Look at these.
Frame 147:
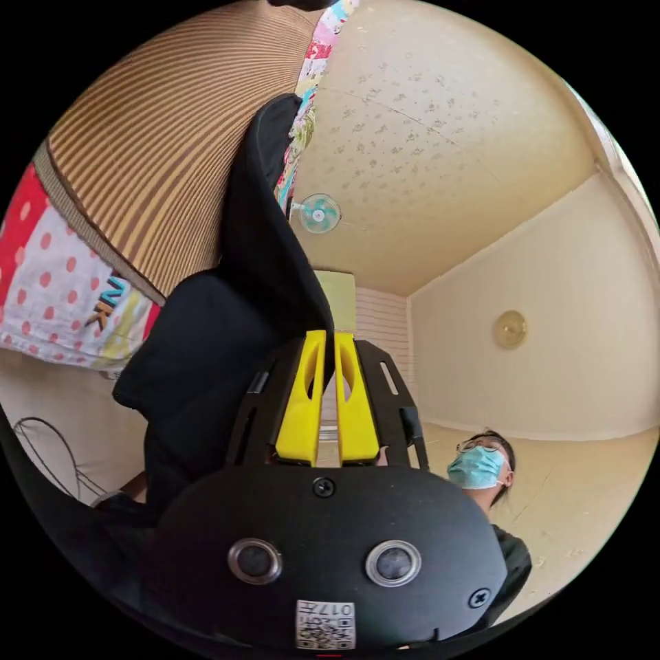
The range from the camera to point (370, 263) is 2.84 metres.
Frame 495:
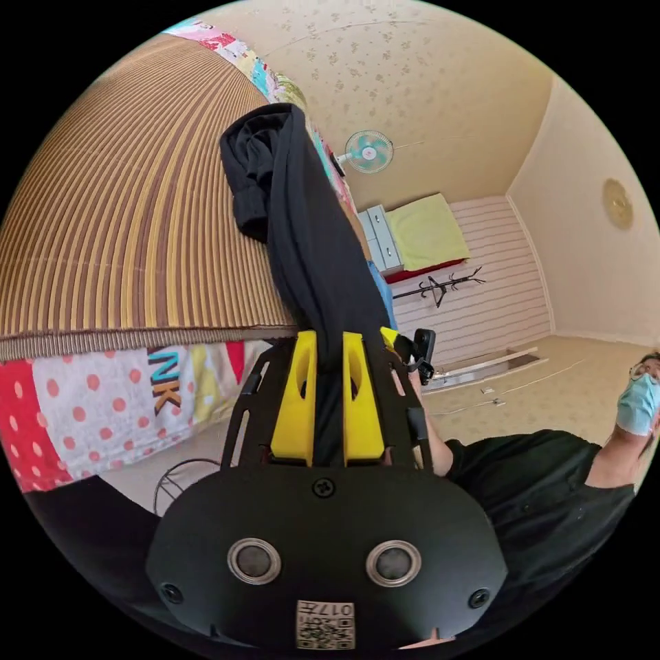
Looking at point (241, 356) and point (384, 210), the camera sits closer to point (241, 356).
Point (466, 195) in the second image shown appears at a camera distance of 2.05 metres.
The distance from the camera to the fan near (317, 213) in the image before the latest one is 1.62 metres.
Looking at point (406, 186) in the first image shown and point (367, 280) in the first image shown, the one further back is point (367, 280) in the first image shown.
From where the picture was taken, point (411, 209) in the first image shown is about 1.73 metres away.
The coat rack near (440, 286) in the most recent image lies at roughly 2.46 metres from the camera.
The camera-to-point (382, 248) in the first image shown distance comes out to 2.45 metres.
